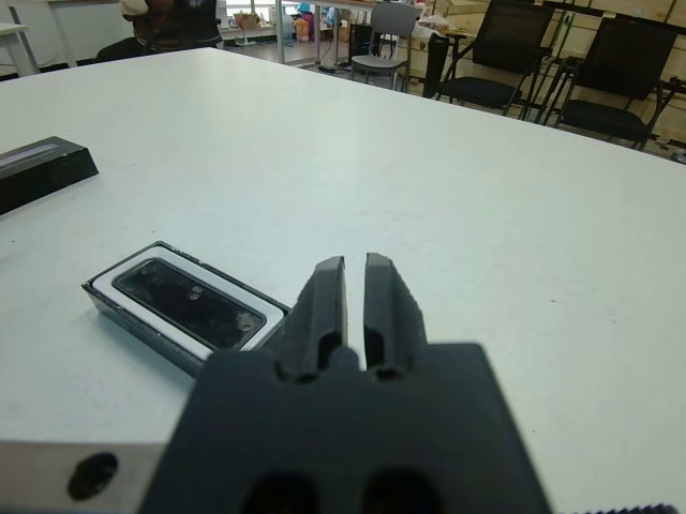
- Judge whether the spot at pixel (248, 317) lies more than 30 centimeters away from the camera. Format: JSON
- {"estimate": false}
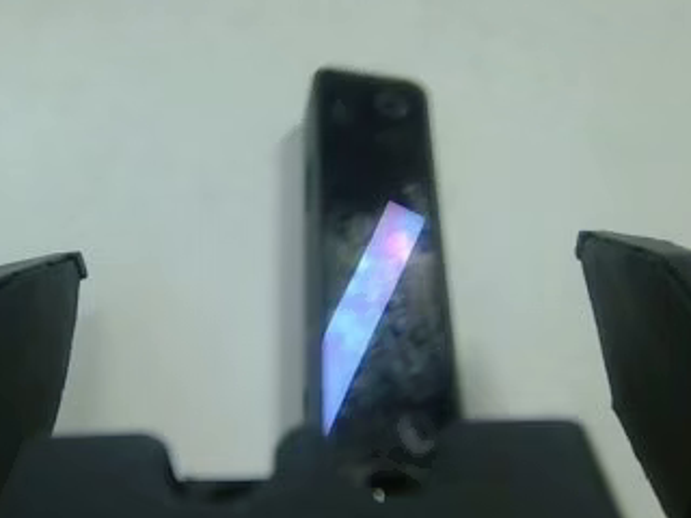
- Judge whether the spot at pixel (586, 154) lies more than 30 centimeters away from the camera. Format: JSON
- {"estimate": false}
